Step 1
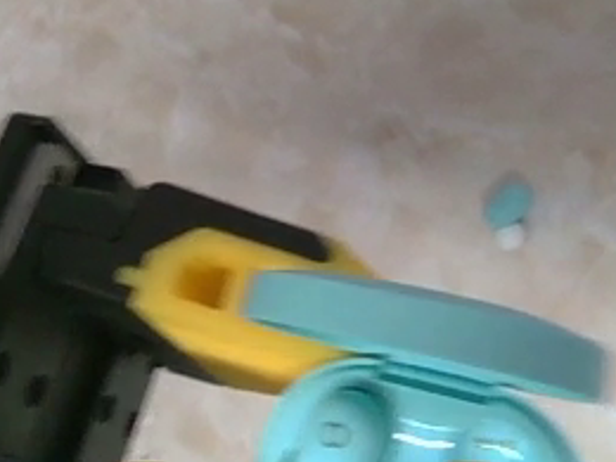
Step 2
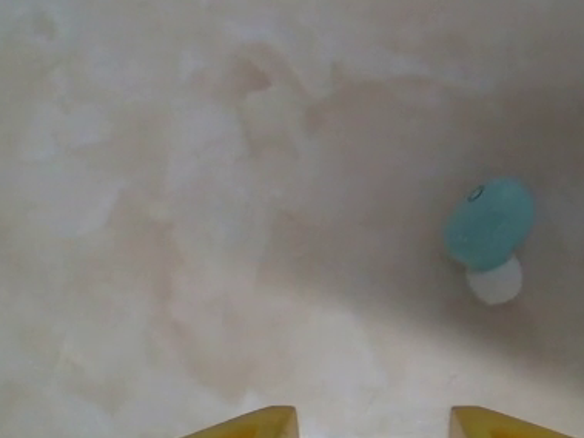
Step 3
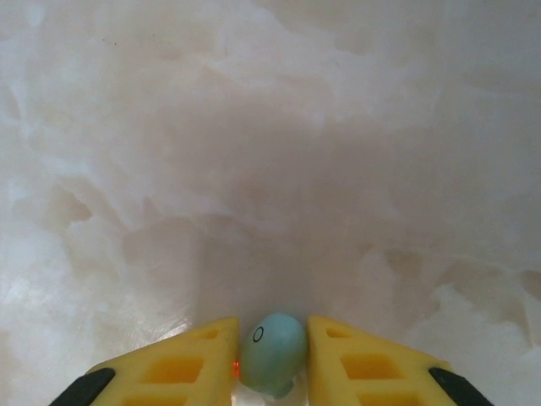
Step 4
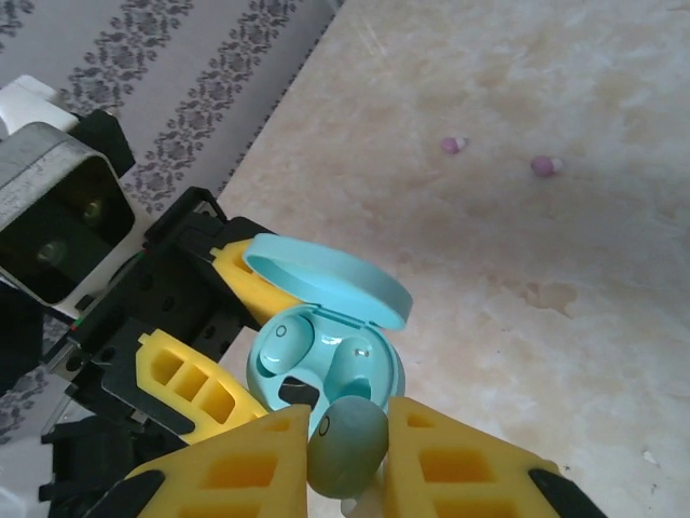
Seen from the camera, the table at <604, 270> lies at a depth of 13.4 inches.
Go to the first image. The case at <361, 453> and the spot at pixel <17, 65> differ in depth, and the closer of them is the case at <361, 453>.
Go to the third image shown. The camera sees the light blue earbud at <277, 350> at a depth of 3.2 inches.
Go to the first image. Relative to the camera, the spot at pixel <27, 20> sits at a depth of 22.6 inches.
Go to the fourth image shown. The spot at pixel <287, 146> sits 25.3 inches from the camera.
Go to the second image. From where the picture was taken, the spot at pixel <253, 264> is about 6.3 inches away.
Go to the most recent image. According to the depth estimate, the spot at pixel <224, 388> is 5.7 inches from the camera.
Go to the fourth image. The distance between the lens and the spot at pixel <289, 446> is 2.8 inches.
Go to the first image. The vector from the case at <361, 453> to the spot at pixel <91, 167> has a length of 3.5 inches.
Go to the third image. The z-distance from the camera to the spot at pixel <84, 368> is 3.9 inches.
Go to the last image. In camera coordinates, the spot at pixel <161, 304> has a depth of 6.9 inches.
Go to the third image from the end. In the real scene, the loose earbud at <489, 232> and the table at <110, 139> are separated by 4.3 inches, point to point.
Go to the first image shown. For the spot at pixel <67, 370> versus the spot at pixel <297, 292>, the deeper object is the spot at pixel <67, 370>.
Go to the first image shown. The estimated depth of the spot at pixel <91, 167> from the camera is 8.2 inches.
